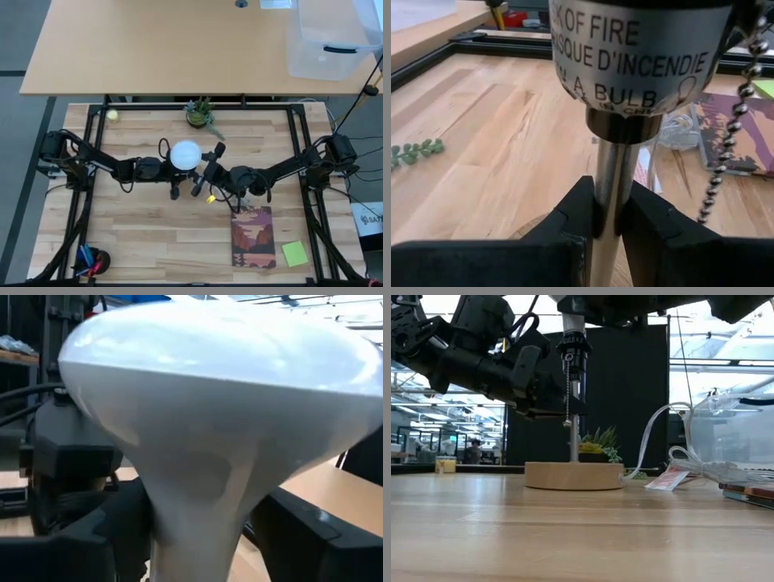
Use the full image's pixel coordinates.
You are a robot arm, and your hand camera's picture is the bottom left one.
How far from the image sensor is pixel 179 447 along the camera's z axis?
65mm

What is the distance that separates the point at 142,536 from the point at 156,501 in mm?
12

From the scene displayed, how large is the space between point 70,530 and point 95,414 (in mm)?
30

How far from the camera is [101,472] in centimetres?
18.6

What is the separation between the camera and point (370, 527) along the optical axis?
27.18 inches

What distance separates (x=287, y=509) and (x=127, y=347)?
0.204 feet

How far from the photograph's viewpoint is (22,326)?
8.650 feet

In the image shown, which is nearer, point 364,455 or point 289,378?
point 289,378

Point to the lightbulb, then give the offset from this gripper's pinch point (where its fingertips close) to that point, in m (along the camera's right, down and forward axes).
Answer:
(231, 415), offset (0.005, -0.024, -0.050)

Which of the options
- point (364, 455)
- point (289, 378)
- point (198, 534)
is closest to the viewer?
point (289, 378)

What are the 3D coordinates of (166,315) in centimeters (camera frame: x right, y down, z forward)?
(-0.6, -3.1, 6.4)

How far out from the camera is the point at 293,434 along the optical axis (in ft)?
0.205

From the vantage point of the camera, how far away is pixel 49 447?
17.5 centimetres

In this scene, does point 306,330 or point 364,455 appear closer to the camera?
point 306,330

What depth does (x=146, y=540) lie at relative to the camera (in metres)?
0.087

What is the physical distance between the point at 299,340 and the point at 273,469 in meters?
0.033

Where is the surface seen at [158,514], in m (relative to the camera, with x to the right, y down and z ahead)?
(-0.011, 0.025, 0.085)

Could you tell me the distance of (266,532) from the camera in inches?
3.44
